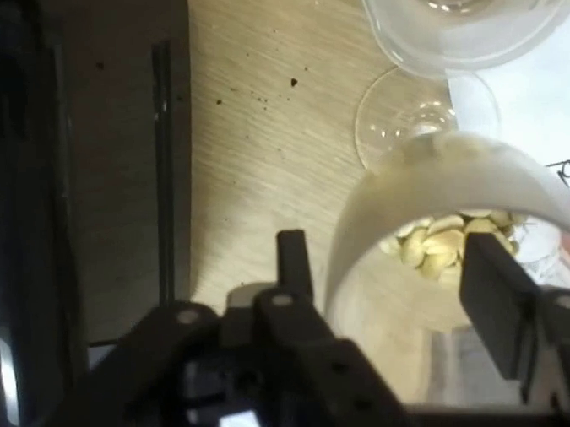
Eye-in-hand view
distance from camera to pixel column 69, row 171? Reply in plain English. That's 22.0 centimeters.
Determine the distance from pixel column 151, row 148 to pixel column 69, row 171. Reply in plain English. About 8.2 centimeters, straight-line.
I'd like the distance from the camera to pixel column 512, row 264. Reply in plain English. It's 14.8 centimeters away.
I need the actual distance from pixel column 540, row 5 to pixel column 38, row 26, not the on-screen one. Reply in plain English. The distance is about 21.8 centimeters.
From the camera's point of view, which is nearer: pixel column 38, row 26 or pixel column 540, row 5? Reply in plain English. Pixel column 38, row 26 is in front.
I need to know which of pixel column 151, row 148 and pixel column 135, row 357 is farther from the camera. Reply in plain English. The more distant is pixel column 151, row 148.
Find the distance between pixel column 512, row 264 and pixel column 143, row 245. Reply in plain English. Around 20.0 centimeters.
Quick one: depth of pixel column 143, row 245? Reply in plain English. It's 30.6 centimeters away.
